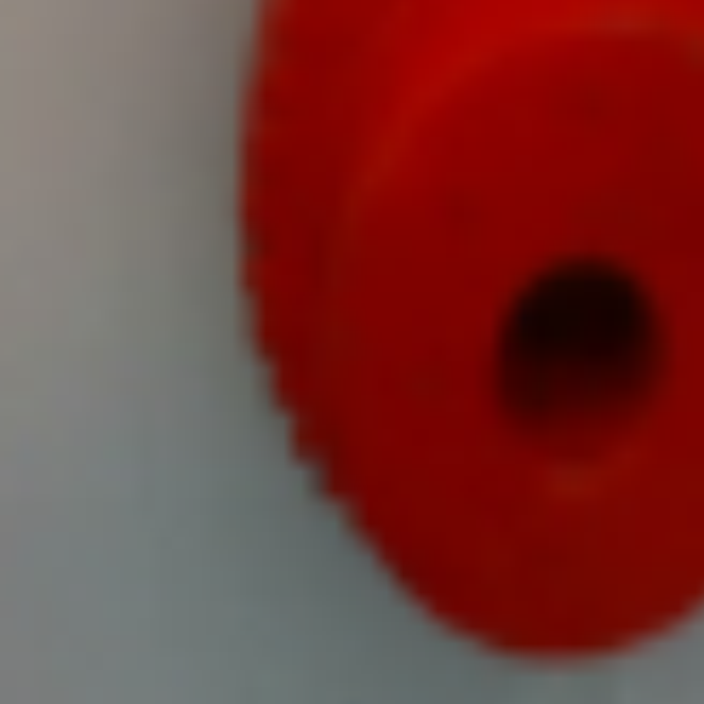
Tell me the distance from the camera to pixel column 128, row 25.
Approx. 8 inches

Along the viewing direction, how far away is pixel column 163, row 180?
Approx. 8 inches

depth from camera for pixel column 25, row 111
Approx. 8 inches

depth from camera for pixel column 197, row 695
Approx. 9 inches

How far away does pixel column 180, row 300 sit from the point where this was shot?
Approx. 8 inches

